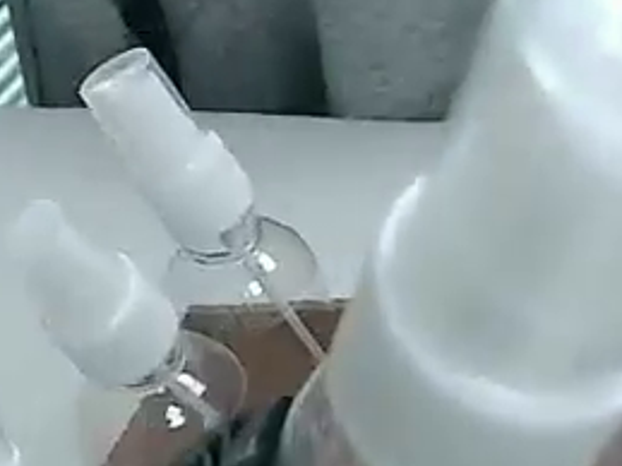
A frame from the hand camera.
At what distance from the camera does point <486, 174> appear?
9.1 centimeters
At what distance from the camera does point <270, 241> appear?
28.2 centimeters
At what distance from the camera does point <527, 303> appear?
9.3 centimeters
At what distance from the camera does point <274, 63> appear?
53.8 centimeters
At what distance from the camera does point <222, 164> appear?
26.0 centimeters
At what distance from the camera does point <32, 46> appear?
58.8 centimeters
